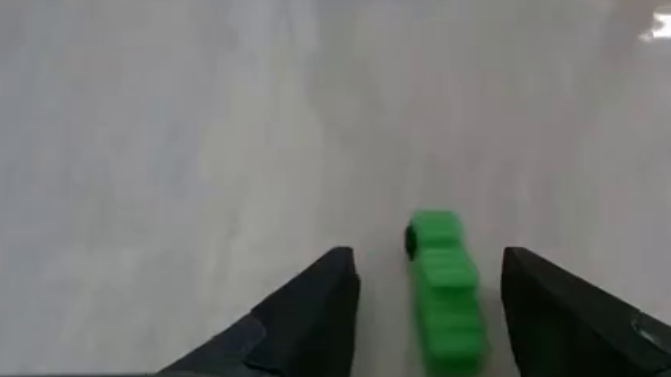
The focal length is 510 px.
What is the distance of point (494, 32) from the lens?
0.507 ft

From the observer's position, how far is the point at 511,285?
97mm

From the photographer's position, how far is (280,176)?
0.13m

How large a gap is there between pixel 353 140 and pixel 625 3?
10.8cm

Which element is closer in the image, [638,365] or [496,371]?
[638,365]

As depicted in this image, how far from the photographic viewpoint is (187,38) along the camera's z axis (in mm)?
152

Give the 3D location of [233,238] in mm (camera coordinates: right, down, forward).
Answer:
(-23, 11, 119)

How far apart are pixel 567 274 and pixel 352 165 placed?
2.34 inches

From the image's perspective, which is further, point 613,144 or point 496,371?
point 613,144

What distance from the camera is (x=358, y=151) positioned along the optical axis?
0.13m

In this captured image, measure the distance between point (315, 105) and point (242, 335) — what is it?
0.265ft

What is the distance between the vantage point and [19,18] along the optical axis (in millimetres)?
155

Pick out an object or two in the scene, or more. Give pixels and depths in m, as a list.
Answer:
- green trinket [445, 312]: 0.101 m

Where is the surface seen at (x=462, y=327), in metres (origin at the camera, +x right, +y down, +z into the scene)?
(0.025, 0.027, 0.099)

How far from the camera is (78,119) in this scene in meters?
0.14

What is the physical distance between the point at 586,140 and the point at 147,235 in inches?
4.44

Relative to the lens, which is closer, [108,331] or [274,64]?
[108,331]

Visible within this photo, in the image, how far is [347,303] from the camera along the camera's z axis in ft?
0.31
